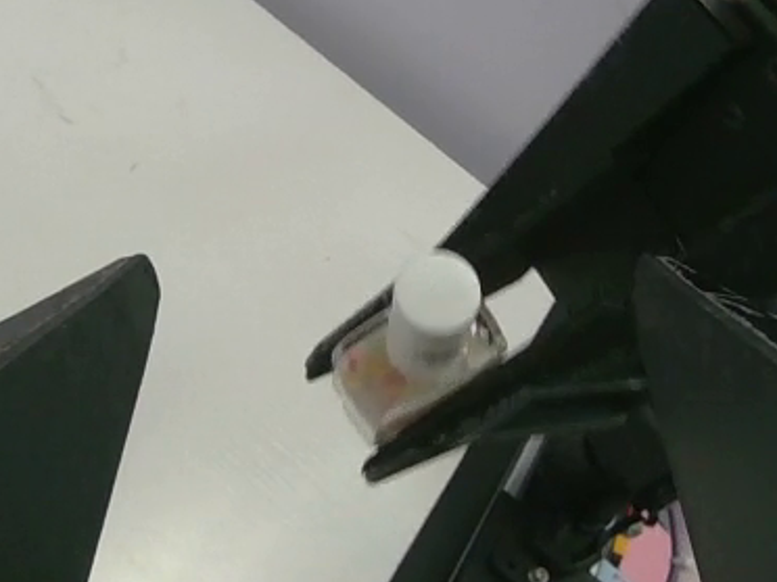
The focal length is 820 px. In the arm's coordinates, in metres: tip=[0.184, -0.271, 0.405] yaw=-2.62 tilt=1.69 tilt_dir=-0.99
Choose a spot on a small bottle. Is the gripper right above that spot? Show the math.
Small bottle: pixel (418, 368)
Where the gripper would land: (393, 274)
Offset right in the image ≈ 0.014 m
Offset up in the image ≈ -0.006 m
Image right, in the arm's axes = (cos(yaw), sin(yaw)) = (cos(-2.62), sin(-2.62)) = (-0.867, -0.498)
Image up, in the arm's axes = (-sin(yaw), cos(yaw)) = (0.498, -0.867)
Move = offset right × image right + offset up × image up = 0.014 × (-0.867, -0.498) + (-0.006) × (0.498, -0.867) = (-0.015, -0.002) m
Goal = tip + move = (0.184, -0.271) + (-0.015, -0.002) = (0.169, -0.273) m
Length of the move = √((-0.015)² + (-0.002)²) = 0.015 m
Lined up (within 0.02 m)? 0.015 < 0.02, so yes
